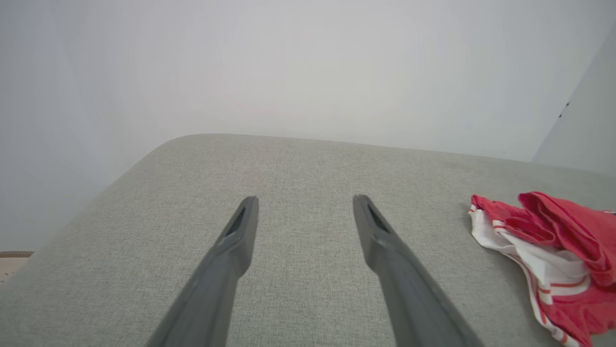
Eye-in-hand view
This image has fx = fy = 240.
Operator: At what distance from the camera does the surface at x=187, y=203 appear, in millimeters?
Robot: 300
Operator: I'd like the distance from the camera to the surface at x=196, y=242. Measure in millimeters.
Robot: 248
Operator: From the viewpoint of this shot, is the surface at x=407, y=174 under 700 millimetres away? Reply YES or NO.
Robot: YES
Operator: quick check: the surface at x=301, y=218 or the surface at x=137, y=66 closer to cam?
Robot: surface at x=301, y=218
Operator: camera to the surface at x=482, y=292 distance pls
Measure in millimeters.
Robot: 223
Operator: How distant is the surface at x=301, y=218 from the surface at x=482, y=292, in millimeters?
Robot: 200
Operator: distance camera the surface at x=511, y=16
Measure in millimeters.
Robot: 523
